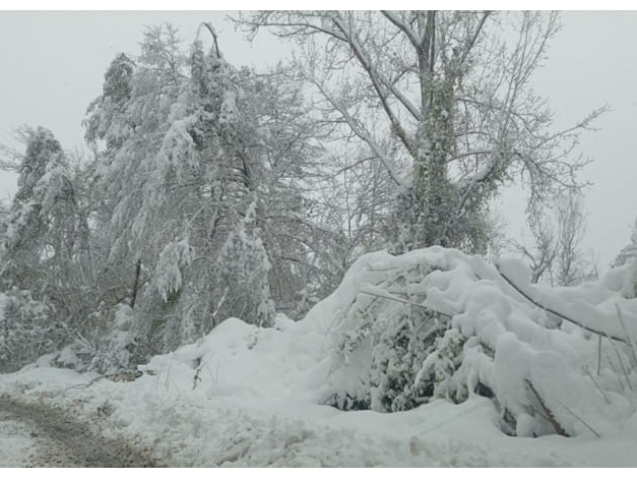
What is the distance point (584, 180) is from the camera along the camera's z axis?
8.23m

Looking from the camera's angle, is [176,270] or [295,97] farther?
[295,97]

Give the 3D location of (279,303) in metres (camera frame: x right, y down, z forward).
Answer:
(-0.64, 1.08, 9.57)

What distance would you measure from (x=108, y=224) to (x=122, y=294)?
50.4 inches

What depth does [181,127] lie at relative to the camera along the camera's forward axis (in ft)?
29.2

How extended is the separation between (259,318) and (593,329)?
6.25 m

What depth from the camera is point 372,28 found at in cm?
986

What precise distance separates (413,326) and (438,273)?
436 millimetres

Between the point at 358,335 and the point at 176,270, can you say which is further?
the point at 176,270

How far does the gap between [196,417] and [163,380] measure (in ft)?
7.20

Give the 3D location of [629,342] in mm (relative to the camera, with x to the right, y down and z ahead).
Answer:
(1686, 559, 3069)

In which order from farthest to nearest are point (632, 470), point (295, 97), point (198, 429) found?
point (295, 97) → point (198, 429) → point (632, 470)

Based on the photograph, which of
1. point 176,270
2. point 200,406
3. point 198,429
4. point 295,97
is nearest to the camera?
point 198,429

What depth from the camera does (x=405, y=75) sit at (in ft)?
32.5

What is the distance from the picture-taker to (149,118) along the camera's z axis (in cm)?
987

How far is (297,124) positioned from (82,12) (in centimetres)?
604

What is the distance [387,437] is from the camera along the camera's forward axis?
3.09m

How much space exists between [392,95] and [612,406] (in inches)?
311

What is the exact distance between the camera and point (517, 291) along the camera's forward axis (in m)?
3.78

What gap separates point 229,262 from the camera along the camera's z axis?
902 cm

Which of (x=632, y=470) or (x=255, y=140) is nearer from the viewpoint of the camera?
(x=632, y=470)

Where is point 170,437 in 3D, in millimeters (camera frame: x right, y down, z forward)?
(-949, 1271, 3677)

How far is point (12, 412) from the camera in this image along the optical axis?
17.3 feet
